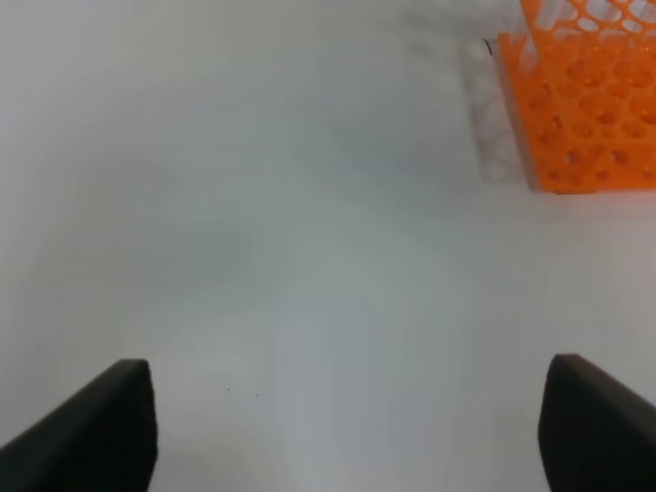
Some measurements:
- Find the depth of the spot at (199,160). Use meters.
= 0.458
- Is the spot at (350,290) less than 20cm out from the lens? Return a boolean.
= False
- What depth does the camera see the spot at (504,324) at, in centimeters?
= 37.8
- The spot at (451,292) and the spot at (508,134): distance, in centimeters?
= 16.0
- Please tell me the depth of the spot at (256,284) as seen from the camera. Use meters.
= 0.391
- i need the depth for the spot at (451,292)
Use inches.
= 15.4
